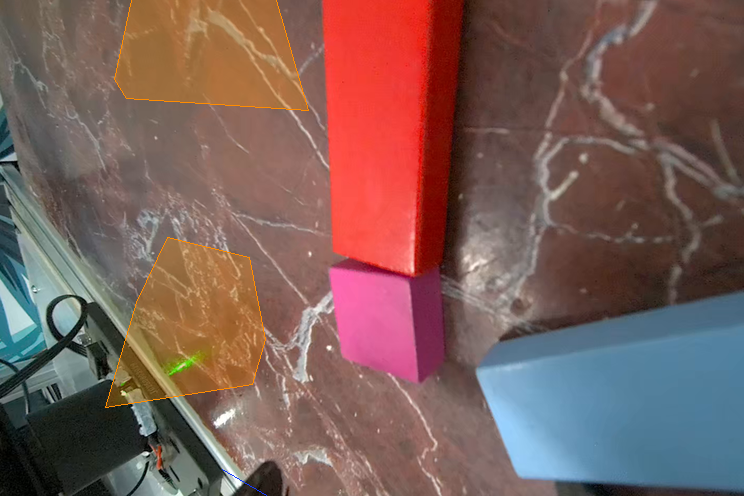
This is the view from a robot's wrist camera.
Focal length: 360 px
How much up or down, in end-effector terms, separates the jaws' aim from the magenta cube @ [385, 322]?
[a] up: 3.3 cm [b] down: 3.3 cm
a
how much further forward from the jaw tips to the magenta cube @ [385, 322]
2.1 cm
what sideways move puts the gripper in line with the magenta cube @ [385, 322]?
left: 1.0 cm
